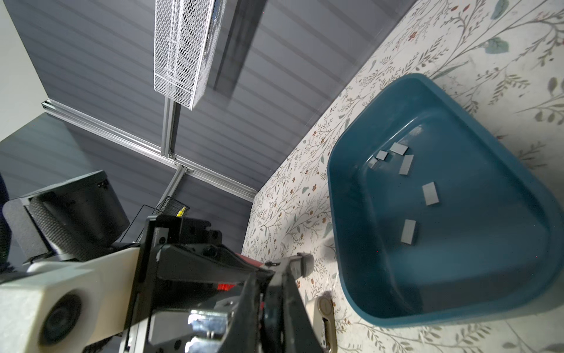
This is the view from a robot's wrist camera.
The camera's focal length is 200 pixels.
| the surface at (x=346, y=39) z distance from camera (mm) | 491 |
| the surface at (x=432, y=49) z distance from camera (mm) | 305 |
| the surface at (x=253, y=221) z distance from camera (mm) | 852 |
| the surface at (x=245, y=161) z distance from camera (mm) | 893 |
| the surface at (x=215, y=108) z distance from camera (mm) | 706 |
